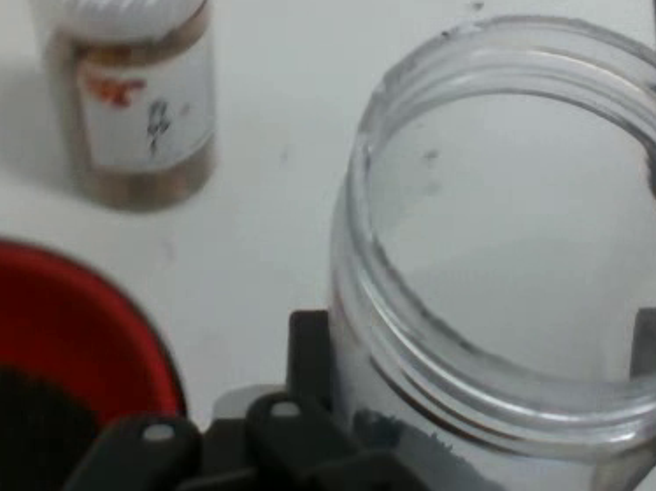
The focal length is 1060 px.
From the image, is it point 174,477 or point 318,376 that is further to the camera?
point 318,376

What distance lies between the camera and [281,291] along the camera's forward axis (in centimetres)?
42.4

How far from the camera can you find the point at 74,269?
0.352 metres

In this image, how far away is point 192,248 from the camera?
43.3 centimetres

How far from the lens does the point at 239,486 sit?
0.137 m

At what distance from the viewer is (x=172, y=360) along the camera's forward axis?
0.338 meters

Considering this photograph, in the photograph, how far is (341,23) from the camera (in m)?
0.507

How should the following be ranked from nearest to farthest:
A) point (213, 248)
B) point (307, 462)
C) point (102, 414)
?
1. point (307, 462)
2. point (102, 414)
3. point (213, 248)

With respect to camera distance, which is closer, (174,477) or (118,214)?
(174,477)

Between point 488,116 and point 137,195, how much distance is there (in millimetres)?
268

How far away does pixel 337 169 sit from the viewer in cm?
45.9

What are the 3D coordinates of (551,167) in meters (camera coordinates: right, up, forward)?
(0.039, 0.014, 0.186)

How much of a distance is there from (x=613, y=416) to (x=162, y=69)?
255 mm

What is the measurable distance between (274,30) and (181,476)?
1.279ft

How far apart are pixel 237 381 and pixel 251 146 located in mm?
113

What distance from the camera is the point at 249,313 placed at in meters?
0.418

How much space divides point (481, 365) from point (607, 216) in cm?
5.6

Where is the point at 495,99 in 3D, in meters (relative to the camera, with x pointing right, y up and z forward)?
(0.028, 0.025, 0.179)

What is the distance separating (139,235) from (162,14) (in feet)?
0.377

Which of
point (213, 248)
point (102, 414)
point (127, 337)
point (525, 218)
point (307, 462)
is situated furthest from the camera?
point (213, 248)

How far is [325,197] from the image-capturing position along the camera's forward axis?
45.0cm

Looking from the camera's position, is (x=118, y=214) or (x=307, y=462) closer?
(x=307, y=462)

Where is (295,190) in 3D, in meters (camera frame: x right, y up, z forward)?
(-0.014, 0.024, 0.452)
